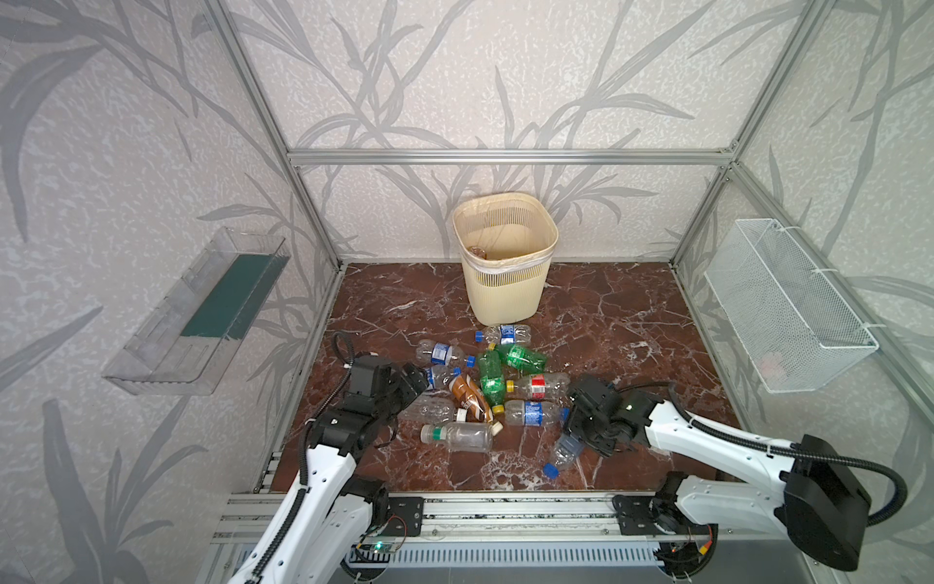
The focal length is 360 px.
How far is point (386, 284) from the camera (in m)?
1.182
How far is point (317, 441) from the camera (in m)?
0.521
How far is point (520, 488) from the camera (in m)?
0.791
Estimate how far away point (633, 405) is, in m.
0.600
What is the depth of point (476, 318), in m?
1.084
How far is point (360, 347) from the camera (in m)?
1.030
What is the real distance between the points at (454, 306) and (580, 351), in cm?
40.5
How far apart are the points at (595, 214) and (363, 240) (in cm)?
77.7
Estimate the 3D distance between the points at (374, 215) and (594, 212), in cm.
70.3
